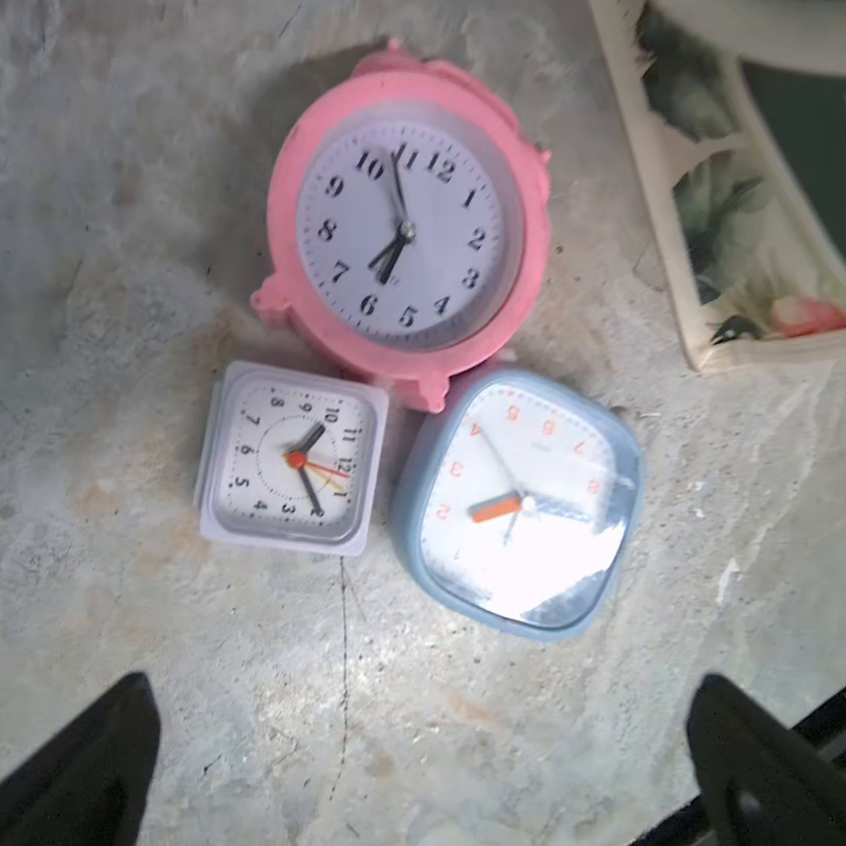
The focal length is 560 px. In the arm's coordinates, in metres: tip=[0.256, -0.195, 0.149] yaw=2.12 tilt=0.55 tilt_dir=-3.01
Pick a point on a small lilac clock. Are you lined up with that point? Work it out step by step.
Small lilac clock: pixel (291, 458)
Going straight down, the gripper lands at: (346, 528)
Error right in the picture ≈ -0.021 m
Error up in the picture ≈ 0.026 m
Picture right, in the arm's axes = (cos(yaw), sin(yaw)) = (cos(2.12), sin(2.12)) = (-0.522, 0.853)
Picture up, in the arm's axes = (-sin(yaw), cos(yaw)) = (-0.853, -0.522)
Move = error right · picture right + error up · picture up = -0.021 · (-0.522, 0.853) + 0.026 · (-0.853, -0.522) = (-0.011, -0.031) m
New position = tip + move = (0.256, -0.195) + (-0.011, -0.031) = (0.245, -0.226) m
Length of the move = √((-0.011)² + (-0.031)²) = 0.033 m
Lined up (within 0.02 m)? 0.033 ≥ 0.02, so no
